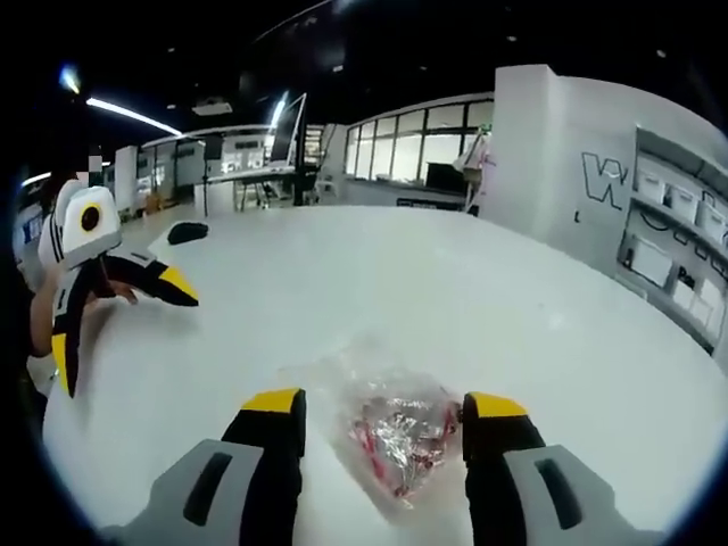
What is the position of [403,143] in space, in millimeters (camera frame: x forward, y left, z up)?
(4037, -471, 2707)

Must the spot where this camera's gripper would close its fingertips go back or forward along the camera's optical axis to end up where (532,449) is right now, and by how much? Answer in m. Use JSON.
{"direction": "back", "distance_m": 0.074}

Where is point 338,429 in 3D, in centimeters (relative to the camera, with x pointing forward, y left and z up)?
(13.3, 2.6, -9.3)

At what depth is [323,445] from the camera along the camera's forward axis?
12.0 centimetres

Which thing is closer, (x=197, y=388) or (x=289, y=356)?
(x=197, y=388)

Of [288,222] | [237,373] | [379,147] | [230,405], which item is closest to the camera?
[230,405]

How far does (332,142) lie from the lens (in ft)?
15.00

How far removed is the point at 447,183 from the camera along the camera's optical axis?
2976mm

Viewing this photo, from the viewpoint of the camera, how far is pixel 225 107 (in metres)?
3.23

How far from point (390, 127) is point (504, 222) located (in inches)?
132.08

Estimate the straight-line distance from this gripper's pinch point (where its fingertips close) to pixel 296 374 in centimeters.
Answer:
8.7

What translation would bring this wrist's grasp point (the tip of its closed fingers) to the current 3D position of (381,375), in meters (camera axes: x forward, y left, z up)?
(0.054, 0.009, -0.017)

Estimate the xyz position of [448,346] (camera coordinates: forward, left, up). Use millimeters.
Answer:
(222, -68, -60)

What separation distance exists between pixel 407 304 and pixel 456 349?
0.09 meters

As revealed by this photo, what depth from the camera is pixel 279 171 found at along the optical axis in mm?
604

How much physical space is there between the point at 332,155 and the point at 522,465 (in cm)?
558.9

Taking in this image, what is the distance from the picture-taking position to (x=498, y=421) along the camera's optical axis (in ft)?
0.25

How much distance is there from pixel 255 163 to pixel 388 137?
119.46 inches

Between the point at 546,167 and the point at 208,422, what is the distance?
2722mm

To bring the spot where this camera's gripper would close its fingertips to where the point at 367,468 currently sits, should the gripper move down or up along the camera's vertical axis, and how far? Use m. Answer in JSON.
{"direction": "down", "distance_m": 0.051}

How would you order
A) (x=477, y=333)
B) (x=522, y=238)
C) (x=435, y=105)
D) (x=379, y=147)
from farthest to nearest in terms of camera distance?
(x=379, y=147)
(x=435, y=105)
(x=522, y=238)
(x=477, y=333)

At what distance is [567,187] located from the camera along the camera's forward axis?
5.460 ft

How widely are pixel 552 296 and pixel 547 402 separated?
0.930ft

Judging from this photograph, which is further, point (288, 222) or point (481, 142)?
point (481, 142)

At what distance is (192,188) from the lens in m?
3.57

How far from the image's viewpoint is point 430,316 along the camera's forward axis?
0.27 m

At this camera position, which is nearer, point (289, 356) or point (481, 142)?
point (289, 356)
